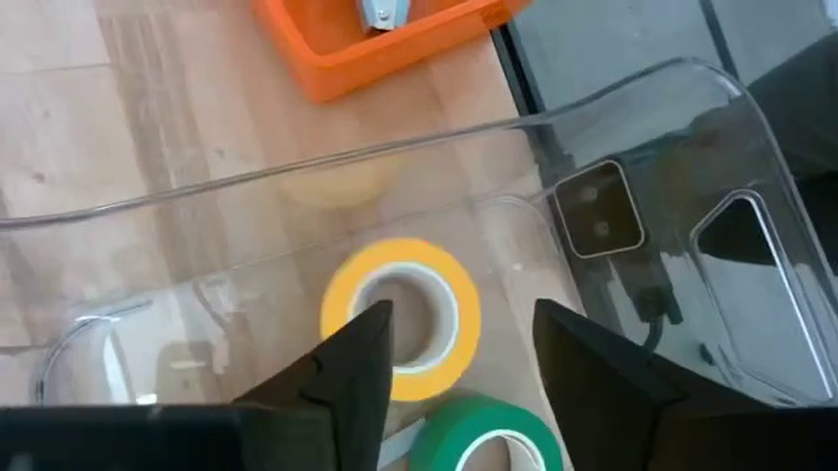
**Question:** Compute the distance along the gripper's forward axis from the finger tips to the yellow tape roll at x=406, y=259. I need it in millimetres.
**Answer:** Looks like 72 millimetres.

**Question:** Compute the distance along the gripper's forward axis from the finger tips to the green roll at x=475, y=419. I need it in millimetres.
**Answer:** Looks like 38 millimetres.

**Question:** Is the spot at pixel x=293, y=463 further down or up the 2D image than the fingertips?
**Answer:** In the 2D image, the spot at pixel x=293, y=463 appears further down.

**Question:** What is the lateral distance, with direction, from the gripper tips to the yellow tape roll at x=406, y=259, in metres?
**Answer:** That's 0.017 metres left.

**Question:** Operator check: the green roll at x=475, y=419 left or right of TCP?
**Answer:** Right, I think.

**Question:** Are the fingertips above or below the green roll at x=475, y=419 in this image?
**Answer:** In the image, the fingertips are above the green roll at x=475, y=419.

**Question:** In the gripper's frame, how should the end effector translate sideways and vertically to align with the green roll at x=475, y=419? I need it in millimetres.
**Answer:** Go 11 millimetres right and 69 millimetres down.

